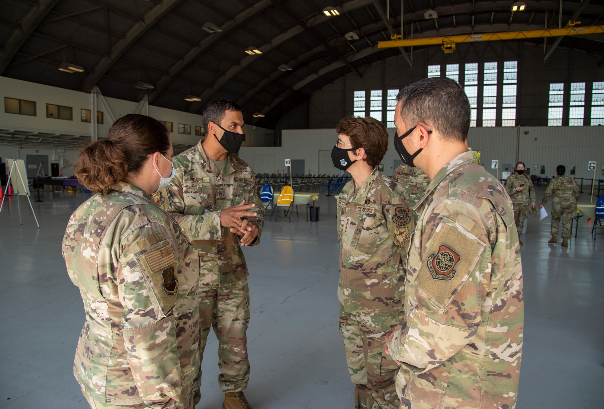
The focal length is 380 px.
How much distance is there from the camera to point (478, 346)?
111 cm

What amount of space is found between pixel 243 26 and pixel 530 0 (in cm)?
1448

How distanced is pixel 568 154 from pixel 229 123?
26.5 meters

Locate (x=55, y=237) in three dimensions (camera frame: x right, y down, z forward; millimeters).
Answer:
(-4677, 630, 7195)

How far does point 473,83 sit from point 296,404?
89.6 ft

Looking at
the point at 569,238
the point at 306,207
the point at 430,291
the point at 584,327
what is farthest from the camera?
the point at 306,207

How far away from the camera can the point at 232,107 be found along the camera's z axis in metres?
2.40

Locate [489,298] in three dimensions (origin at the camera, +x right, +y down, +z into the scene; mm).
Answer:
(540, 272, 1094)

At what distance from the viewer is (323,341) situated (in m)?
3.10

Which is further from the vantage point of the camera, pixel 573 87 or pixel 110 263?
pixel 573 87

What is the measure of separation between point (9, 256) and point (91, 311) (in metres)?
5.90

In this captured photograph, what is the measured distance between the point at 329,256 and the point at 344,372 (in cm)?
350

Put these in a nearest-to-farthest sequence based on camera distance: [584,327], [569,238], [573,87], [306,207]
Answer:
[584,327] < [569,238] < [306,207] < [573,87]

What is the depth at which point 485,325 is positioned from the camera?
1.11 metres

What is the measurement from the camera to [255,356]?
2861 mm

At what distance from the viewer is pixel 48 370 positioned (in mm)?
2629

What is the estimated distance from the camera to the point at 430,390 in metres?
1.15

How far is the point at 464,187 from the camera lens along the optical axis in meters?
1.08

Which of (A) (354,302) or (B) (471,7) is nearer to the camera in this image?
(A) (354,302)

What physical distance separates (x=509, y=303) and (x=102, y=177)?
4.28 ft

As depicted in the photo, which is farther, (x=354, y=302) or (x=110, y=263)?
(x=354, y=302)

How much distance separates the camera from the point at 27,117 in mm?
17500

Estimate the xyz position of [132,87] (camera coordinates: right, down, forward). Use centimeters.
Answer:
(-936, -647, 2091)
